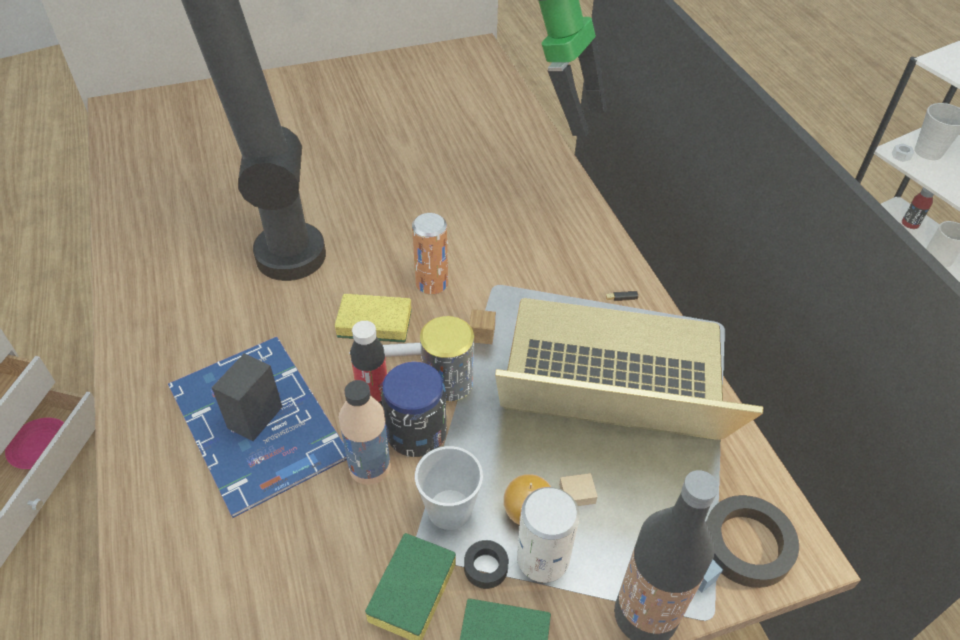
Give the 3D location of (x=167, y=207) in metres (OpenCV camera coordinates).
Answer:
(-0.558, -0.201, 1.435)

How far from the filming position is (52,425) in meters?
2.135

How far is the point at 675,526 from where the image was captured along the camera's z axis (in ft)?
2.534

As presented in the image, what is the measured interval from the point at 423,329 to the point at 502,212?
40.9 centimetres

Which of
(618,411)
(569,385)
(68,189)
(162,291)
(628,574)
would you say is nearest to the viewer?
(628,574)

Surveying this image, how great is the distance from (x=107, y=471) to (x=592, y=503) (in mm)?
648

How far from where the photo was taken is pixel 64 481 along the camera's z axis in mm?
2049

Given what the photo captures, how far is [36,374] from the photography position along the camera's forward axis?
2.026 metres

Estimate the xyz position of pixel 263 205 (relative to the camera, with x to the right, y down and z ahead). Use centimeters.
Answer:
(-32.4, -17.2, 120.4)

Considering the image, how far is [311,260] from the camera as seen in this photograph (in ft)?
4.282

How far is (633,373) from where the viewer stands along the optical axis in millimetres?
1181

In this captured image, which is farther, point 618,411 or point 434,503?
point 618,411

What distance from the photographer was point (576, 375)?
1177mm

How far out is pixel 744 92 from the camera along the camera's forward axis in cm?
142.0

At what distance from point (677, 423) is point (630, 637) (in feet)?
0.916

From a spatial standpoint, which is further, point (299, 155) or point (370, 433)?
point (299, 155)

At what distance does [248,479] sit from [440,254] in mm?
434

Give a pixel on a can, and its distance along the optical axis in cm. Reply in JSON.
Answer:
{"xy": [547, 534], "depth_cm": 89.1}
